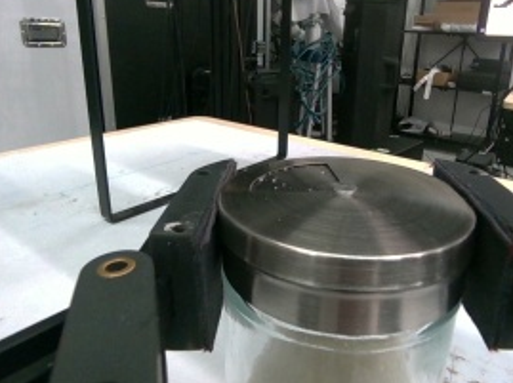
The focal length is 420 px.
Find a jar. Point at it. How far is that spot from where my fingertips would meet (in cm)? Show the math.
Where the fingertips would meet: at (328, 192), depth ≈ 11.2 cm
Jar: at (338, 322), depth ≈ 6.8 cm
Ahead = object depth - fingertip depth = 6.8 - 11.2 = -4.4 cm
Right of the fingertips ≈ -0.2 cm
Down from the fingertips ≈ 1.9 cm
Distance = √(ahead² + right² + down²) = √((-4.4)² + (-0.2)² + 1.9²) = 4.8 cm
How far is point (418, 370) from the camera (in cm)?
7.6
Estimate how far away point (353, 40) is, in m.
2.347
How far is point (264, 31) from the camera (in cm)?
247.0
